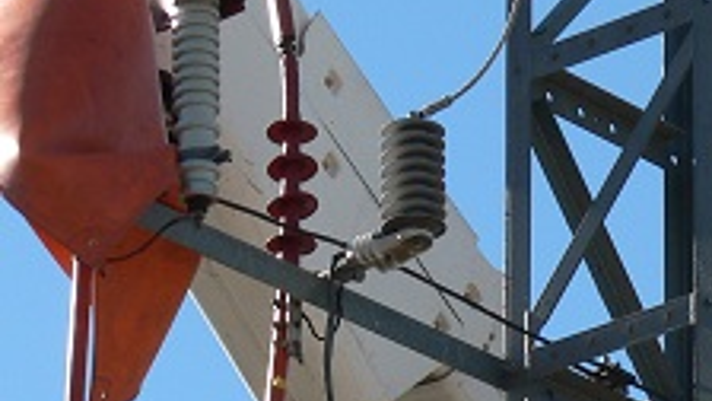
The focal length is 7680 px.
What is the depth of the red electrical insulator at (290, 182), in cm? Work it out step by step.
Opposite edges: (293, 118), (292, 262)
True span: about 26.0 cm
Apparent span = sqrt((293 - 292)^2 + (262 - 118)^2) = 144 px
Distance = focal length * true span / apparent span = 7680 * 26.0 / 144 = 1386.7 cm
